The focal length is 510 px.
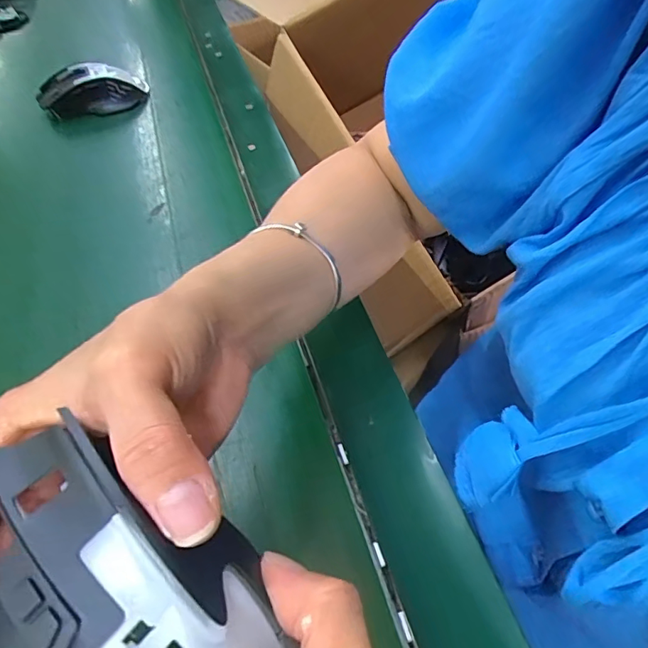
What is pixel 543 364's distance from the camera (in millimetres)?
227

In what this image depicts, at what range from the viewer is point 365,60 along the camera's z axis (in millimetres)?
661

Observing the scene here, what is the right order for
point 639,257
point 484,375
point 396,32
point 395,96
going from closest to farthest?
point 639,257 < point 395,96 < point 484,375 < point 396,32

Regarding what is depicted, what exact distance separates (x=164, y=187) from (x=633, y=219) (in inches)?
15.79

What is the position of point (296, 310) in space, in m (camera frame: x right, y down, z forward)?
(-0.013, -0.007, 0.249)

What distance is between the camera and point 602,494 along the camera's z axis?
199 millimetres

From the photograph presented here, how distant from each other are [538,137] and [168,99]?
49.4 centimetres

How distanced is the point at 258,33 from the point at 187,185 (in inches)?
36.66

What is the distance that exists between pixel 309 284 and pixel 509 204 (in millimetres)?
101

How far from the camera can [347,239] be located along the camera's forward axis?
28.8cm

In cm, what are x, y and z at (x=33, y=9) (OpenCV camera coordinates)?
(-50.2, -54.2, 88.1)

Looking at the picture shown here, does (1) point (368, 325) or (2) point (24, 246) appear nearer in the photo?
(1) point (368, 325)

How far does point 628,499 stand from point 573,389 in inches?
1.75

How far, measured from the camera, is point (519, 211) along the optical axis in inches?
9.09

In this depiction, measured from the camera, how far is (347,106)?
73.5 cm

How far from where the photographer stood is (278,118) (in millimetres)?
572

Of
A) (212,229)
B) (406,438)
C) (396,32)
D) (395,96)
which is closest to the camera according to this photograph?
(395,96)

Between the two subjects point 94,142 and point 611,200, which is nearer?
point 611,200

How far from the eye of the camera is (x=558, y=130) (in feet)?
0.666

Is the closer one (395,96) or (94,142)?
(395,96)

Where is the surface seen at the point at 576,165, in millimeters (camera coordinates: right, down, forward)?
(95, -60, 193)

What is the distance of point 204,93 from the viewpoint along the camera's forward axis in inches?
23.84
